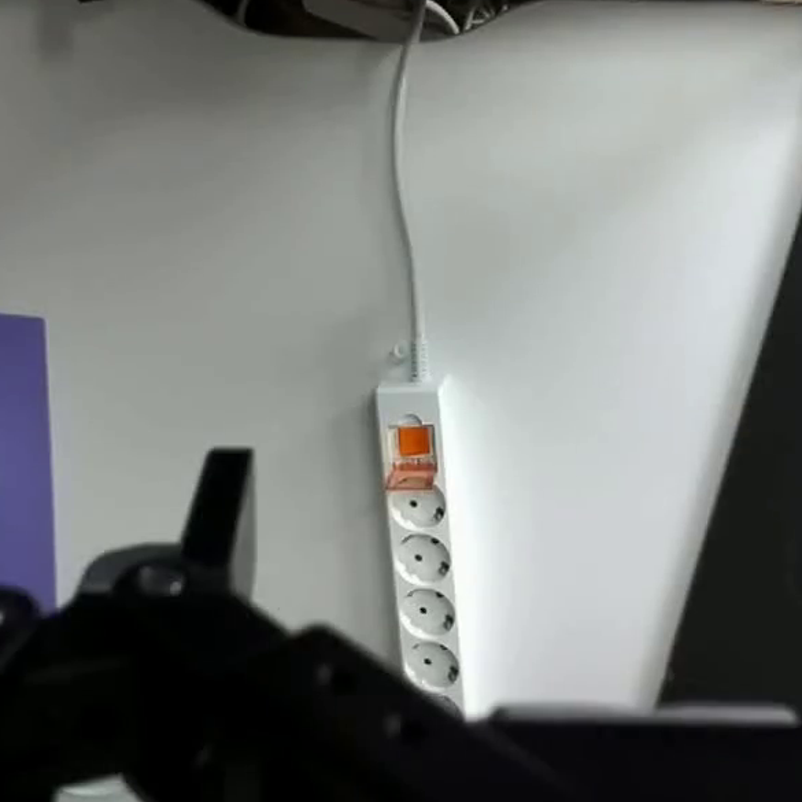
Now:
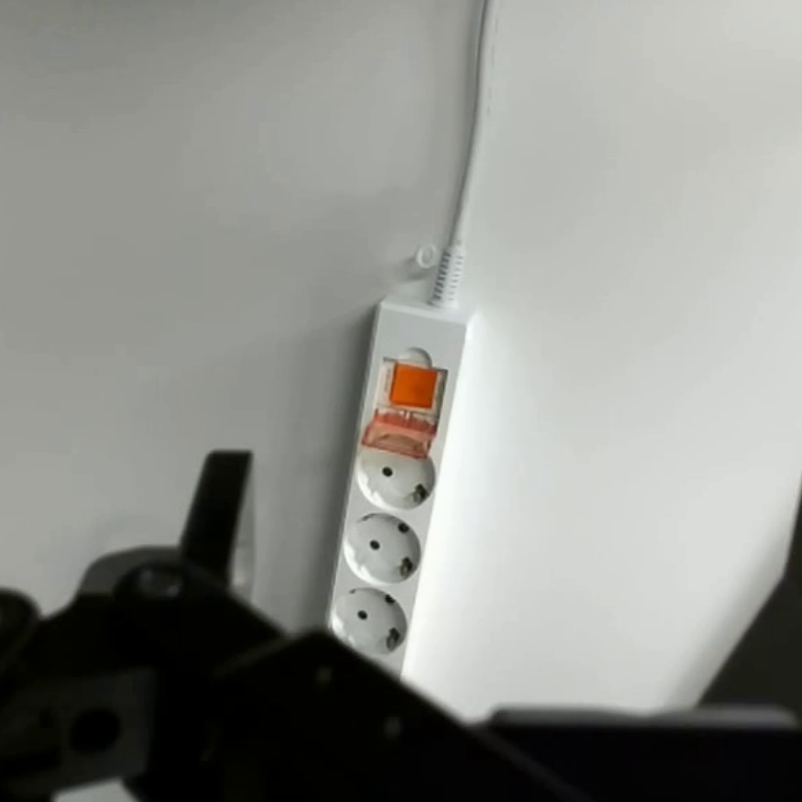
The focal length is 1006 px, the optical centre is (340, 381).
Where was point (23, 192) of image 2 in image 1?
[115, 368]
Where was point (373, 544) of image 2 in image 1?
[417, 558]
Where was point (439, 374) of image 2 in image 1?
[429, 428]
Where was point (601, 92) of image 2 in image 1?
[488, 210]
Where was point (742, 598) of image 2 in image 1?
[689, 534]
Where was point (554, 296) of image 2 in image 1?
[496, 354]
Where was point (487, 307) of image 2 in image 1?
[452, 376]
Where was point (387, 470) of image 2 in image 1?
[412, 503]
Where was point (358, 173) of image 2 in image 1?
[340, 302]
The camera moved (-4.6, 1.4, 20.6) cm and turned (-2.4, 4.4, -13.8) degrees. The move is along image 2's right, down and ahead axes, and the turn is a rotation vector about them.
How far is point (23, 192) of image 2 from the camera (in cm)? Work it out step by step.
Match in image 1: (115, 368)
Lens distortion: small
Corrected for the turn = (115, 368) rotated by (2.4, -4.4, 13.8) degrees = (47, 262)
Shift in y = 262 - 192 = 70 px
Pixels from centre = 262 - 381 = -119 px
Depth = (focal length * move down - pixels from centre * move ahead) / shift = (1006 * 1.4 - (-119) * 20.6) / 70 = (1408.4 - (-2451.4)) / 70 = 3859.8 / 70 = 55.1 cm
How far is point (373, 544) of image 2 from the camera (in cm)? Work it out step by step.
Match in image 1: (417, 558)
Lens distortion: small
Corrected for the turn = (417, 558) rotated by (2.4, -4.4, 13.8) degrees = (301, 519)
Shift in x = 301 - 373 = -72 px
Pixels from centre = 301 - 340 = -39 px
Depth = (focal length * move right - pixels from centre * move ahead) / shift = (1006 * (-4.6) - (-39) * 20.6) / (-72) = (-4627.6 - (-803.4)) / (-72) = -3824.2 / (-72) = 53.1 cm
